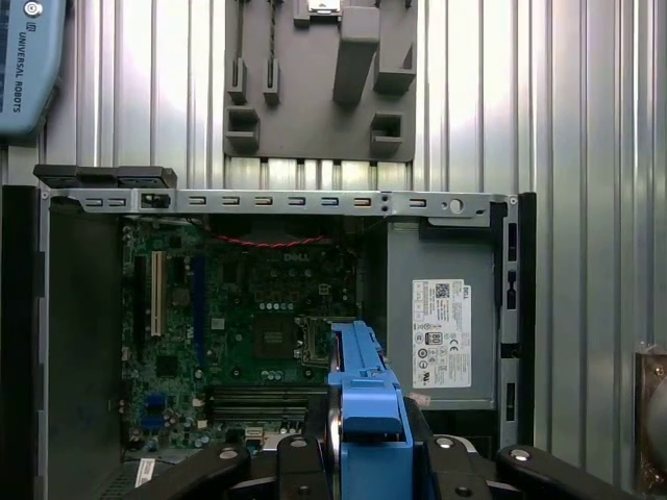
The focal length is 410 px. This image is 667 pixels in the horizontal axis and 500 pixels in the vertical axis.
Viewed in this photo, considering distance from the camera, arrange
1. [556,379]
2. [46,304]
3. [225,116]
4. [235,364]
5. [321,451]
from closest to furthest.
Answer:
[321,451] < [46,304] < [225,116] < [235,364] < [556,379]

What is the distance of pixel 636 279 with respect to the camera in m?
0.459

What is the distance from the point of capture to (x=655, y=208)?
46.1cm

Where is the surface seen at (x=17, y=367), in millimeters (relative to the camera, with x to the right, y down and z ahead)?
(-209, 74, 269)

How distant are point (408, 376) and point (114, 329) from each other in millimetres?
294

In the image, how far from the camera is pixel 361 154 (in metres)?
0.445

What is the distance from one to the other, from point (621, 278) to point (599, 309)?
0.142ft

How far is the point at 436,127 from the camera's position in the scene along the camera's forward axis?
1.486ft

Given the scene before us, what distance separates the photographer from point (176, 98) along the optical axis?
0.441 meters

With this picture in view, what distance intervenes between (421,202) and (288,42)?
0.891ft

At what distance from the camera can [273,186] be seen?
1.456 feet

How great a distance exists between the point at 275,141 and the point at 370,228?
0.153m

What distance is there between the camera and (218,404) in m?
0.424

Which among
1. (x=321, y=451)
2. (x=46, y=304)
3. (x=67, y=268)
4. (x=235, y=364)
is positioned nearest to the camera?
(x=321, y=451)

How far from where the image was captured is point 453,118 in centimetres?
45.4

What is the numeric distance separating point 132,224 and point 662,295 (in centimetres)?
58.5

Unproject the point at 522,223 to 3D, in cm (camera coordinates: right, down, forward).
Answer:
(13.1, -2.2, 28.4)

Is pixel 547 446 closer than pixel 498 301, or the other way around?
pixel 498 301

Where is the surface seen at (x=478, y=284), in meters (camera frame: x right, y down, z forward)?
(0.104, 0.021, 0.295)

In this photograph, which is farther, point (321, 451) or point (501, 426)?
point (501, 426)

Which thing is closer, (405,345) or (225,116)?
(405,345)

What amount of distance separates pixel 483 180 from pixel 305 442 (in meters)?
0.409

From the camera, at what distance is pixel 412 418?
0.128 metres
